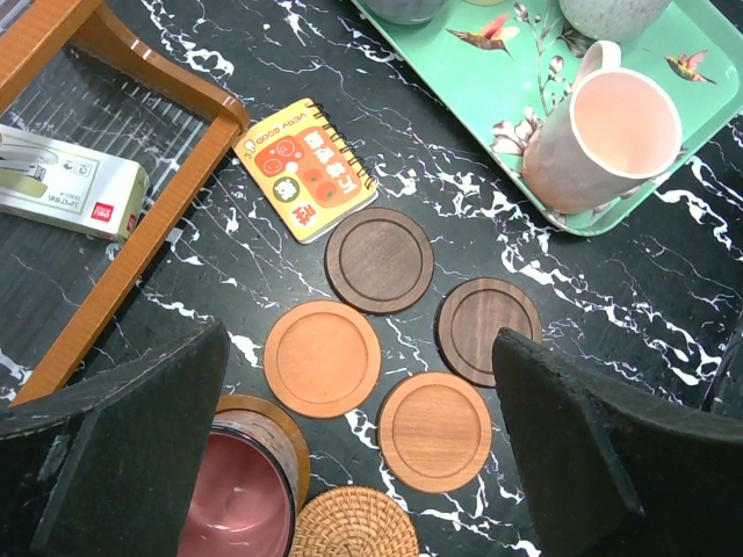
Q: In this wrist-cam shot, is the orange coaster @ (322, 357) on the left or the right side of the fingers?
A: Left.
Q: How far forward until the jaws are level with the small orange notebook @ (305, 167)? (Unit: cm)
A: 23.0 cm.
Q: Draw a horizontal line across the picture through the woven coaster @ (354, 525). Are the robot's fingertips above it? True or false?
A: True.
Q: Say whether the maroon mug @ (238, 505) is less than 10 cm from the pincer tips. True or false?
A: False.
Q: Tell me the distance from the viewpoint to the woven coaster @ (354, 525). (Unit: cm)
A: 32.7 cm.
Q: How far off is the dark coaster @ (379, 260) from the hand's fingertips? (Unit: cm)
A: 22.5 cm.
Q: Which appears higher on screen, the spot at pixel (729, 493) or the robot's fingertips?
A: The robot's fingertips.
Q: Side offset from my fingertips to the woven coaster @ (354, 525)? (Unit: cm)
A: Left: 0.4 cm.
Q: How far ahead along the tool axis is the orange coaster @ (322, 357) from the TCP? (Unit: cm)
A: 9.8 cm.
